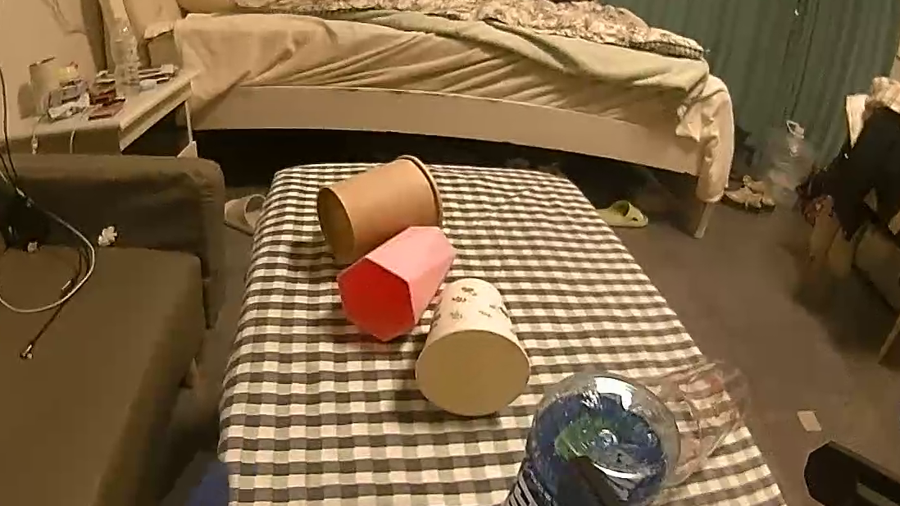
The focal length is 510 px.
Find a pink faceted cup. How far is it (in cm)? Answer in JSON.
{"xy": [397, 281], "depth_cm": 34.8}
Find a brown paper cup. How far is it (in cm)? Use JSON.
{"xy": [380, 207], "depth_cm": 41.3}
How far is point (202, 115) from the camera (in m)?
1.386
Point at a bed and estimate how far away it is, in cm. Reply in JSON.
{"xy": [436, 46], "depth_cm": 128.5}
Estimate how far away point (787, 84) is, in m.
2.422
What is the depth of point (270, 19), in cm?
127.9
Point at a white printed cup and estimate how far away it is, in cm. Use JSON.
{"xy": [473, 347], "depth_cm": 30.3}
